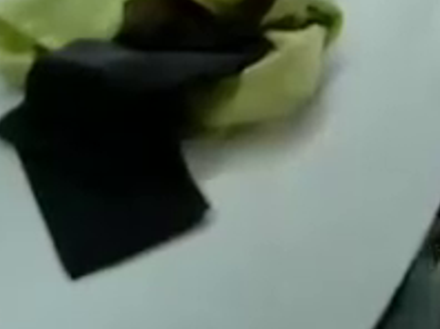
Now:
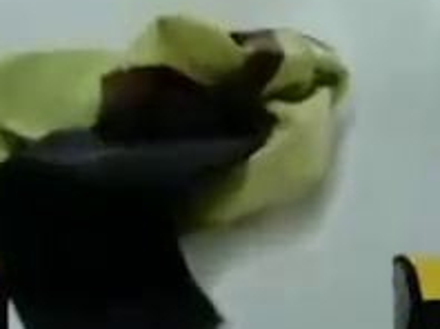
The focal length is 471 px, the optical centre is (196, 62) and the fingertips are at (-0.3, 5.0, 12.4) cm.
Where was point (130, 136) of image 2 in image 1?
[143, 47]
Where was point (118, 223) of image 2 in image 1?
[127, 118]
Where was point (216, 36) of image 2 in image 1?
out of view
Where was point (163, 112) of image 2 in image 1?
[176, 35]
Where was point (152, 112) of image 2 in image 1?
[165, 33]
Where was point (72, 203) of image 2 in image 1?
[89, 97]
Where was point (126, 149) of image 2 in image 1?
[135, 52]
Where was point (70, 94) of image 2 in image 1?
[96, 16]
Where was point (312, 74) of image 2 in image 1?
[306, 10]
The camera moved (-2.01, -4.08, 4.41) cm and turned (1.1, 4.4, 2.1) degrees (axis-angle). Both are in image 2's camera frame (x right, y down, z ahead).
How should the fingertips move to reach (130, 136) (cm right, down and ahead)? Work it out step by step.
Same point in image 1: (143, 47)
Lens distortion: small
With the camera's turn undone = (143, 47) rotated by (-1.1, -4.4, -2.1) degrees = (106, 59)
Parallax in y = 59 − 136 = -77 px
Pixels from centre = 59 − 62 = -3 px
Depth = (focal length × move down − pixels from centre × move ahead) / parallax = (471 × (-4.08) − (-3) × 4.41) / (-77) = (-1921.68 − (-13.23)) / (-77) = -1908.45 / (-77) = 24.8 cm
Right of the camera = (x − centre x) × depth / focal length = (130 − 196) × 24.8 / 471 = -3.5 cm
Down from the camera = (y − centre y) × depth / focal length = (136 − 62) × 24.8 / 471 = 3.9 cm
From the fingertips = (right, down, depth) − fingertips = (-3.5, 3.9, 24.8) − (-0.3, 5.0, 12.4) = (-3.2, -1.1, 12.4) cm
If I closed now, would that point be between the fingertips? no
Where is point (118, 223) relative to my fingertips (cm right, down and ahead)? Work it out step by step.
Same point in image 1: (127, 118)
Lens distortion: too large to triangulate
Depth by eye ≈ 22.6 cm
Right of the camera ≈ -3.9 cm
Down from the camera ≈ 8.1 cm
From the fingertips = (right, down, depth) − fingertips = (-3.9, 8.1, 22.6) − (-0.3, 5.0, 12.4) = (-3.6, 3.1, 10.2) cm
If I closed now, would that point be between the fingertips? no
